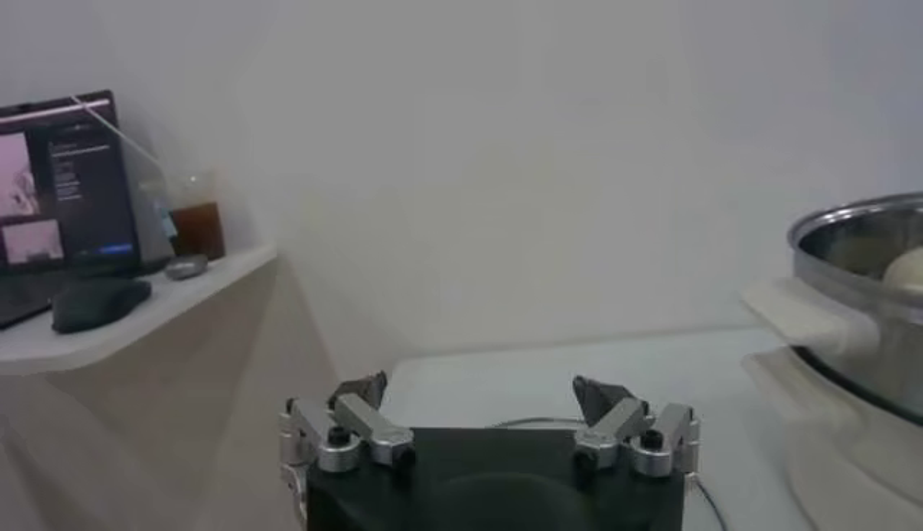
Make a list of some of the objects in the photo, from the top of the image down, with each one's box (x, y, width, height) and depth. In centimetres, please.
- black laptop: [0, 91, 140, 238]; 70.3 cm
- white electric steamer pot: [744, 193, 179, 338]; 29.0 cm
- small grey round object: [164, 255, 44, 26]; 60.8 cm
- black computer mouse: [52, 278, 99, 55]; 47.7 cm

